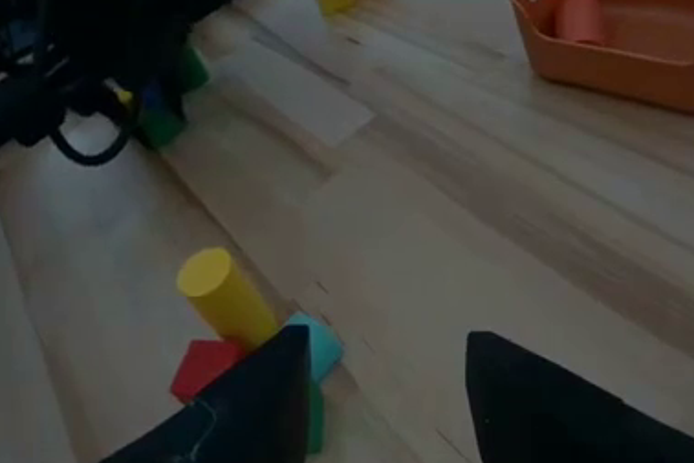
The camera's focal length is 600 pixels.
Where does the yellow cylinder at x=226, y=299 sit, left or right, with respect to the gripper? Left
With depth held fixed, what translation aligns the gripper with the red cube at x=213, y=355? Left by 7.3 cm, then down by 9.4 cm
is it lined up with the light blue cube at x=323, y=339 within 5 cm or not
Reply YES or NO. NO
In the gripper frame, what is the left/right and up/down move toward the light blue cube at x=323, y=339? Left by 1.9 cm, then down by 9.2 cm
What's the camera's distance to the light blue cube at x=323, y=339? 30.0 cm
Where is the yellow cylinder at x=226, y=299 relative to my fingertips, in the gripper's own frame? Left by 6.5 cm, then down by 6.6 cm, then forward by 16.3 cm
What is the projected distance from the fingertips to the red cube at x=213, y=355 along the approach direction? 15.8 cm
